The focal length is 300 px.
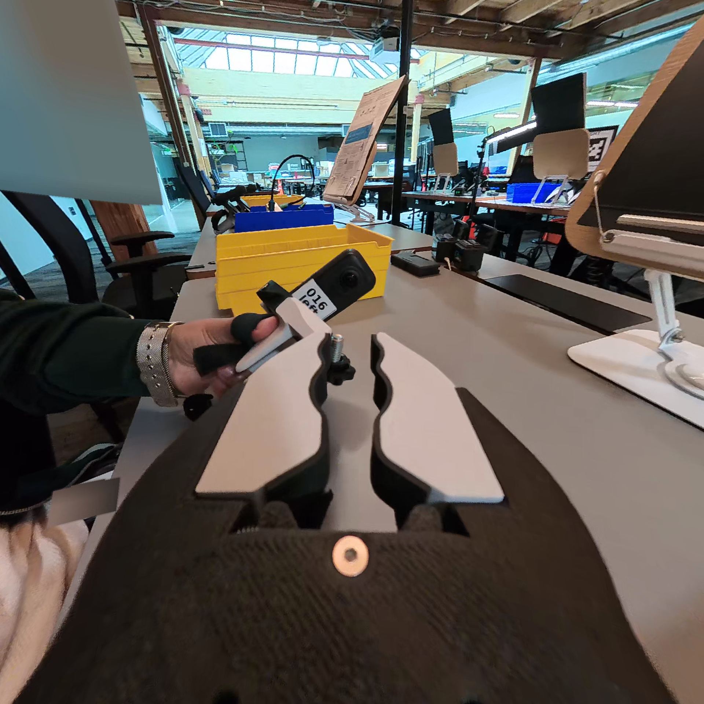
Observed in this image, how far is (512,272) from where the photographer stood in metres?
0.659

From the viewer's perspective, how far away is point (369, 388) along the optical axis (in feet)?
1.048

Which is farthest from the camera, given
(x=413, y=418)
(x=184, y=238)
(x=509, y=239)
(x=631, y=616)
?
(x=184, y=238)

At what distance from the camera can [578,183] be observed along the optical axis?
5.808 feet

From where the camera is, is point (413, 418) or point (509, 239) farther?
point (509, 239)

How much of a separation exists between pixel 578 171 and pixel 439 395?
2.123 metres

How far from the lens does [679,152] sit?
0.829 ft

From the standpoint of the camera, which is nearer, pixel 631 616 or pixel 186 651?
pixel 186 651

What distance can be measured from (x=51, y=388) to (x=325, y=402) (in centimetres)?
24.1

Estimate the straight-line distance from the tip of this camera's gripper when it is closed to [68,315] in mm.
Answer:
290

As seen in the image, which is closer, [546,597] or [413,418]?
[546,597]

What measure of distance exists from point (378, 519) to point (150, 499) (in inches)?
6.76

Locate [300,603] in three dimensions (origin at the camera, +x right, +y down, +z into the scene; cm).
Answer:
(-0.8, 3.8, 4.5)

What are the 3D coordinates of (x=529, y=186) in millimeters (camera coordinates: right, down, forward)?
(1158, -1082, 1926)

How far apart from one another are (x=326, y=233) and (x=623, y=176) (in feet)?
1.605

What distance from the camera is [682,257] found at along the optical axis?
23.4 cm

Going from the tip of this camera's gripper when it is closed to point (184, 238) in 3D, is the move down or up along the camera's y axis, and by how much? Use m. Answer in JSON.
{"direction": "up", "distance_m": 1.748}

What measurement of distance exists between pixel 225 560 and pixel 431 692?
0.113ft

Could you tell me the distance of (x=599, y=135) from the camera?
7.062ft

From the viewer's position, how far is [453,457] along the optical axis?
7.3 cm

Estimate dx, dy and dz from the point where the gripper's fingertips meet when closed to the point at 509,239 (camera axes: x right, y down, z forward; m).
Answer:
(1.330, -0.941, 2.353)

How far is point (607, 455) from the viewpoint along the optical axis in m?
0.238

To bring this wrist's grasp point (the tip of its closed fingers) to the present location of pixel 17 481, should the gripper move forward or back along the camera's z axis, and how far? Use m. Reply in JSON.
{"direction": "forward", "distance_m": 0.122}

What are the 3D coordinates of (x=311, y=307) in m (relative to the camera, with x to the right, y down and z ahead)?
(-0.040, -0.045, 0.293)

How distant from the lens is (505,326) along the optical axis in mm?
437

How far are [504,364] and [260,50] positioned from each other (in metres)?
7.061

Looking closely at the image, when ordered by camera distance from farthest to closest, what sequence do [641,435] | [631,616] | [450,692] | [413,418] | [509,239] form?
[509,239] → [641,435] → [631,616] → [413,418] → [450,692]
